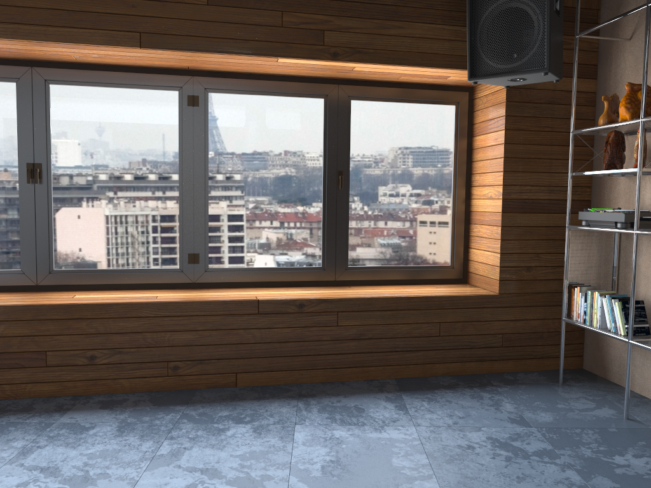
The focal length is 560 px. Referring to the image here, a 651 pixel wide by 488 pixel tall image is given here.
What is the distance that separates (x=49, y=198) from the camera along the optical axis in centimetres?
353

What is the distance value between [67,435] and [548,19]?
10.3ft

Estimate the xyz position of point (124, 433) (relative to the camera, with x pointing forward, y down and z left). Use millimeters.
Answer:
(2699, 914, 963)

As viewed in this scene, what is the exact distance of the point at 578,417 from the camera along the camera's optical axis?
2.98 m

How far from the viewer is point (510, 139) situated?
3.63 m

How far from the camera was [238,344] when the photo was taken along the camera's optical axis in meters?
3.37

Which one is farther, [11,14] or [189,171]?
[189,171]

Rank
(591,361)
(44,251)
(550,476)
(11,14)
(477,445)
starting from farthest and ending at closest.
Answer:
(591,361)
(44,251)
(11,14)
(477,445)
(550,476)

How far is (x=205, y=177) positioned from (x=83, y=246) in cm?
89

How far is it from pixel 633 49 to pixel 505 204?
46.6 inches

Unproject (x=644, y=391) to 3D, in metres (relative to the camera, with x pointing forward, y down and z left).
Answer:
(3.33, 0.88, -1.89)

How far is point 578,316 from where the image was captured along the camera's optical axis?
3414 mm

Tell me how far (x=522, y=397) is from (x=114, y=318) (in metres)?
2.40

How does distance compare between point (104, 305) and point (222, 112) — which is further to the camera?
point (222, 112)

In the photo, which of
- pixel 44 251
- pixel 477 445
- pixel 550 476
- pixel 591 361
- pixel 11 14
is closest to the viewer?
pixel 550 476

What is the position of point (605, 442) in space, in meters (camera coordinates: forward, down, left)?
(2.68, 0.95, -1.33)

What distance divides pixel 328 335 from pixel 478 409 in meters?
0.97

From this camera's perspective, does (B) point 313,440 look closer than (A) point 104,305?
Yes

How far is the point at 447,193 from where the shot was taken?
4.08 meters

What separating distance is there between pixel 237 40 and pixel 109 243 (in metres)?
1.51

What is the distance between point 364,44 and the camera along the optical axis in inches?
134

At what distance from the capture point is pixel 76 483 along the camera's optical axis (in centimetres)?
222

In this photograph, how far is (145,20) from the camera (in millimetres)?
3128
